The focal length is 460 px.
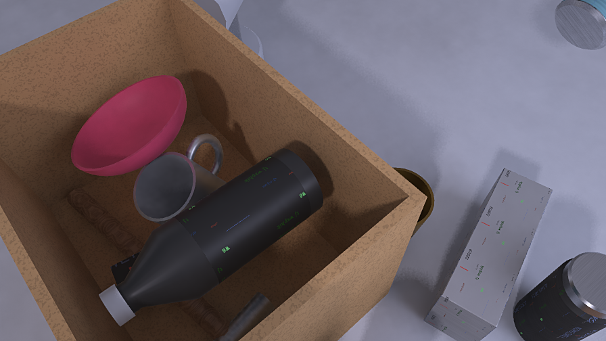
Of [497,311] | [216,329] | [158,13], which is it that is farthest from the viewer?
[158,13]

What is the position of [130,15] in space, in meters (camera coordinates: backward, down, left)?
(-0.503, -0.170, 0.189)

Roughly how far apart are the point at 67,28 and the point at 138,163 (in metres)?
0.166

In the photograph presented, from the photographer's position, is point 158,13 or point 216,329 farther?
point 158,13

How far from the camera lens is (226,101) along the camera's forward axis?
564mm

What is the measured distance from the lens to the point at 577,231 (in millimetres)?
571

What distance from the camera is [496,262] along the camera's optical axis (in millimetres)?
459

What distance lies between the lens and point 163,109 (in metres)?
0.514

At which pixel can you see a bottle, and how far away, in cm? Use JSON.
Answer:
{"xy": [218, 235], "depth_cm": 36.2}

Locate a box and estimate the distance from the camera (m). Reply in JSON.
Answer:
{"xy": [489, 259], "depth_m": 0.461}

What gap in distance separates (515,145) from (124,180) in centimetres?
54.5

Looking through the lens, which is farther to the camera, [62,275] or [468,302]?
[468,302]

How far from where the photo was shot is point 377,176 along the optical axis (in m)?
0.372

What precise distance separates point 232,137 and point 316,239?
18.3 cm

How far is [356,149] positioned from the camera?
0.375m

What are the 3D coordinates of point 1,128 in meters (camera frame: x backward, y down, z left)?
(-0.485, -0.044, 0.320)

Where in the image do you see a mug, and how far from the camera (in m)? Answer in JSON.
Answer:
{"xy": [175, 181], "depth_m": 0.518}

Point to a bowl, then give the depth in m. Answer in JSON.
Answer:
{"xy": [131, 127], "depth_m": 0.520}

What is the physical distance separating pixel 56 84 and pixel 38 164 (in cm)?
11.0

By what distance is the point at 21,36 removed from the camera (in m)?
0.796

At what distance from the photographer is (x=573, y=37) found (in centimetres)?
51.1
